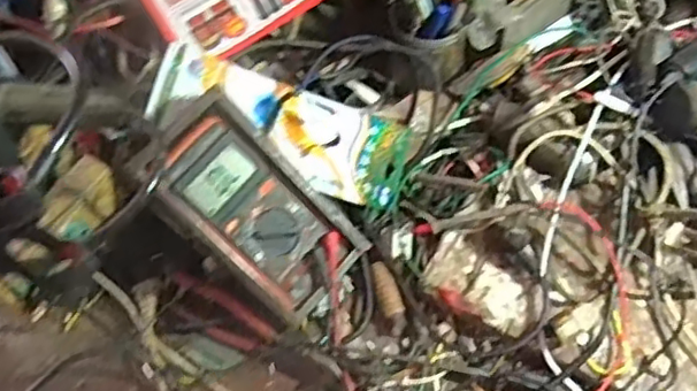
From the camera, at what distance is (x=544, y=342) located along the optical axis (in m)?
0.613

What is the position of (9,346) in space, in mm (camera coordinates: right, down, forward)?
(-312, 139, 640)

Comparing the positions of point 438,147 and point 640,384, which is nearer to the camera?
point 640,384

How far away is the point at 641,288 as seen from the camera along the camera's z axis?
0.639m

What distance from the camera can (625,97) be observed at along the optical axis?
0.669m

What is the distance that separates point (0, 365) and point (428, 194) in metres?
0.432

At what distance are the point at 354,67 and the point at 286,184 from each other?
185mm

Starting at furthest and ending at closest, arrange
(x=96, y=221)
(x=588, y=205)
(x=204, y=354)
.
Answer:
(x=588, y=205), (x=204, y=354), (x=96, y=221)

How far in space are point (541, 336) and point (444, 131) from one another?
0.228 metres

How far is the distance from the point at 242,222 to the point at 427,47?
0.862 feet

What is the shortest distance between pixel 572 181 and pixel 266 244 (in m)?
0.299

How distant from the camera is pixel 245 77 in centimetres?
65.7

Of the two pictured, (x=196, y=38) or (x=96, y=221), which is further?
(x=196, y=38)

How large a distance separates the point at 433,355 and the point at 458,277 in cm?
7.6

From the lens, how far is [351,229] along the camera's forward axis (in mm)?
640

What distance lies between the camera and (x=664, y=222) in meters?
0.650

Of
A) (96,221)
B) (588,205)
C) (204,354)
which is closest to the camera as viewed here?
(96,221)

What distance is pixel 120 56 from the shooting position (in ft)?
2.247

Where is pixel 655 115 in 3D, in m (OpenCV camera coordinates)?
(0.302, -0.079, 0.685)

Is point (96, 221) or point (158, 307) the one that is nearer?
point (96, 221)

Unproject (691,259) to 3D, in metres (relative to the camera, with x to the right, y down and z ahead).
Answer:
(0.304, 0.057, 0.616)

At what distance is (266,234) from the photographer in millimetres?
620

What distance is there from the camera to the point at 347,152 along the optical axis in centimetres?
66.8
